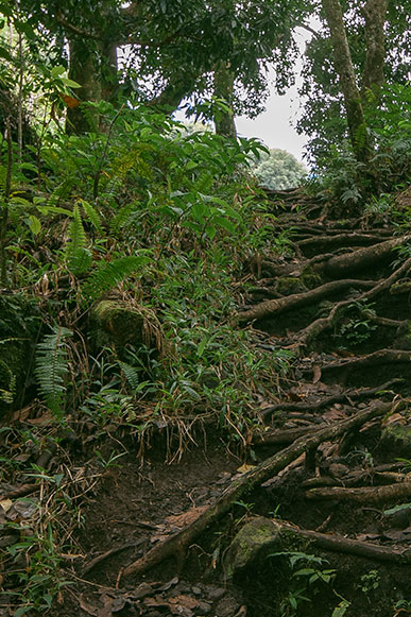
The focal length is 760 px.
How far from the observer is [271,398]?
15.2 feet

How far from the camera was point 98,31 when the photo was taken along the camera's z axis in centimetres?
945

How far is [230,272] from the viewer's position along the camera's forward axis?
631 centimetres

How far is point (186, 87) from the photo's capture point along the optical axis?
10903 mm

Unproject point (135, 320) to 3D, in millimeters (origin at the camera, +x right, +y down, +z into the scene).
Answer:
(-390, 54, 4429)

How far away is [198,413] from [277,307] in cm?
173

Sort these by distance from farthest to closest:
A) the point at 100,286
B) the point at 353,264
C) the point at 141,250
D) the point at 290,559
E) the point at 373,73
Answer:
the point at 373,73 > the point at 353,264 > the point at 141,250 > the point at 100,286 > the point at 290,559

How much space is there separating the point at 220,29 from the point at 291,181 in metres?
20.8

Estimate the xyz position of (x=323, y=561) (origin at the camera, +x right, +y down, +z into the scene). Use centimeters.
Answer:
(48, 99, 314)

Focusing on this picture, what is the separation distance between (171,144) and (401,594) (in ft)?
14.6

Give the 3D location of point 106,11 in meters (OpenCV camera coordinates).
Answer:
(-1.23, -3.67, 9.16)

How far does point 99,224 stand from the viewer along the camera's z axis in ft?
15.2

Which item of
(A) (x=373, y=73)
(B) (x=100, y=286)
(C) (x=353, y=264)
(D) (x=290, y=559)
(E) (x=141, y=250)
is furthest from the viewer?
(A) (x=373, y=73)

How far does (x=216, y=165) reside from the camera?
717cm

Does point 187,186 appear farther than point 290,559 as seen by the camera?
Yes

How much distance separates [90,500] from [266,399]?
4.47 feet

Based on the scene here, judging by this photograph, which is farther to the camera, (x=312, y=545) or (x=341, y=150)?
(x=341, y=150)

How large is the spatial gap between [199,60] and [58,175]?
5550 millimetres

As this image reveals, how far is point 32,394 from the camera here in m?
4.13

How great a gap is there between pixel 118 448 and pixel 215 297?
70.6 inches

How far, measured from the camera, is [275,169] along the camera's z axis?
4172 centimetres

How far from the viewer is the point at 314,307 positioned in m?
5.93

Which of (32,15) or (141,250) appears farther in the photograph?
(32,15)
